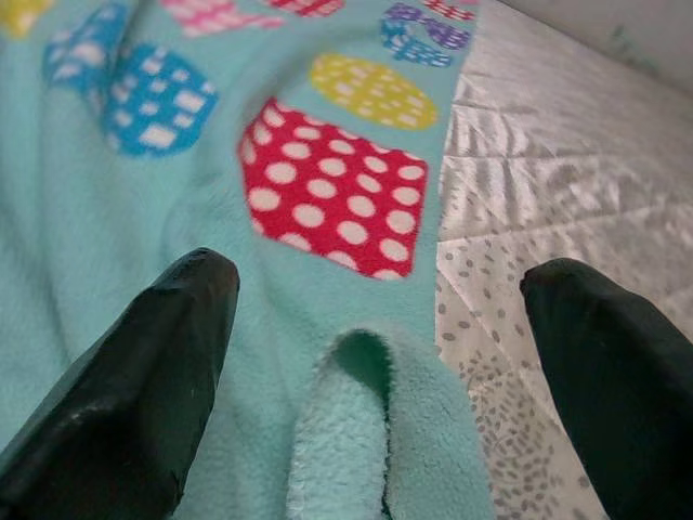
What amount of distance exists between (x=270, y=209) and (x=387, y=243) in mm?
76

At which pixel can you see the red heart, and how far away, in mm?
[330,207], 277 mm

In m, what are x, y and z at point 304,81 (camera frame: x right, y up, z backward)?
(-0.040, 0.154, -0.385)

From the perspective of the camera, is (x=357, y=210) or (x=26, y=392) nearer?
(x=26, y=392)

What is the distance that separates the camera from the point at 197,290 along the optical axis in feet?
0.253

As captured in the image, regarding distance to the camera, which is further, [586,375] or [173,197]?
[173,197]

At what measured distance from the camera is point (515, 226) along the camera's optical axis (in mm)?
361

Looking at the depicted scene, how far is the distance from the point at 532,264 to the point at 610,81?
2.644ft

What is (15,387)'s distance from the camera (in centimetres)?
13.7

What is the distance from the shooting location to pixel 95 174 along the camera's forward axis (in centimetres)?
20.3

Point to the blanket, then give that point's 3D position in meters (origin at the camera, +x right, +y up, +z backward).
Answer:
(368,434), at (0.006, -0.058, -0.141)

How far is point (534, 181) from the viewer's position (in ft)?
1.430

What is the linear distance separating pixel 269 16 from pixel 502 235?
340 millimetres

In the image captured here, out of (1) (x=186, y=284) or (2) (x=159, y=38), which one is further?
(2) (x=159, y=38)

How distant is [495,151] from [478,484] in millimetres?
372

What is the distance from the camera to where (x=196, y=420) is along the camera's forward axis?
78mm

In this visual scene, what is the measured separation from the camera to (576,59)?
0.960 metres

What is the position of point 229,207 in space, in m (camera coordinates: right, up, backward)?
(-0.055, 0.022, -0.200)

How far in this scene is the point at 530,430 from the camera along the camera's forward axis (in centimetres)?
22.0
